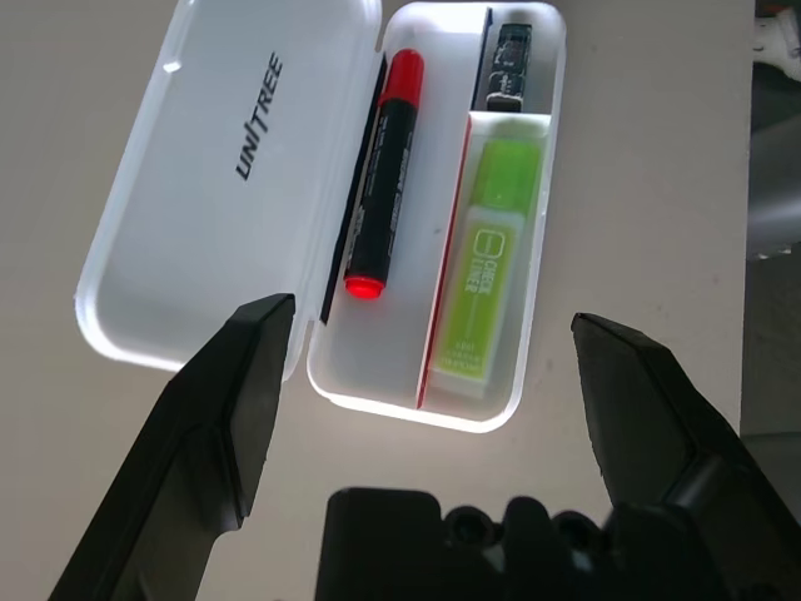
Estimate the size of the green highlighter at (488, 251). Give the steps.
True size ≈ 11.1 cm
Endpoints: (452, 390), (518, 141)
Apparent size = √((518 − 452)² + (390 − 141)²) = 258 px
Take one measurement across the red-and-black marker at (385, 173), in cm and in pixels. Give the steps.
True size ≈ 1.6 cm
Endpoints: (368, 170), (404, 177)
Apparent size = √((404 − 368)² + (177 − 170)²) = 37 px
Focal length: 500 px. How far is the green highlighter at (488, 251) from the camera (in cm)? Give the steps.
Depth = focal length × true size ÷ apparent size = 500 × 11.1 ÷ 258 = 21.5 cm
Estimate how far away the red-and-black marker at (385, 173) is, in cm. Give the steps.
Depth = focal length × true size ÷ apparent size = 500 × 1.6 ÷ 37 = 21.6 cm
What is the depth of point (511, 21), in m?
0.239
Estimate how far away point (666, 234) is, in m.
0.205
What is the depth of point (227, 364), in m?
0.091
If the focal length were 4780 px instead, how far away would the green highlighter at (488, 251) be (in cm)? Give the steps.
Depth = focal length × true size ÷ apparent size = 4780 × 11.1 ÷ 258 = 205.7 cm
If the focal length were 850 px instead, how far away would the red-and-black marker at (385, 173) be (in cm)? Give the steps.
Depth = focal length × true size ÷ apparent size = 850 × 1.6 ÷ 37 = 36.8 cm
